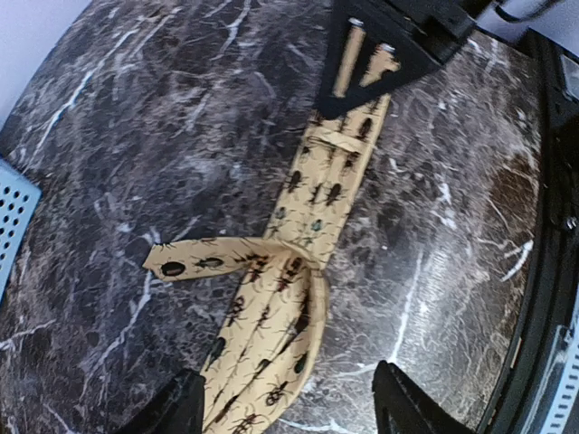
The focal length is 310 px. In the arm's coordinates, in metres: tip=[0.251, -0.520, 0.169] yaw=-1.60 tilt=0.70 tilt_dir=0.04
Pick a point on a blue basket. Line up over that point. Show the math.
Blue basket: pixel (19, 194)
Where the gripper would land: (300, 336)
Offset right in the image ≈ -0.297 m
Offset up in the image ≈ 0.125 m
Image right, in the arm's axes = (cos(yaw), sin(yaw)) = (cos(-1.60), sin(-1.60)) = (-0.029, -1.000)
Image up, in the arm's axes = (-sin(yaw), cos(yaw)) = (1.000, -0.029)
Move = offset right · image right + offset up · image up = -0.297 · (-0.029, -1.000) + 0.125 · (1.000, -0.029) = (0.134, 0.293) m
Goal = tip + move = (0.251, -0.520) + (0.134, 0.293) = (0.385, -0.227) m
Length of the move = √(0.134² + 0.293²) = 0.322 m
Already lined up (within 0.02 m)? 0.322 ≥ 0.02, so no
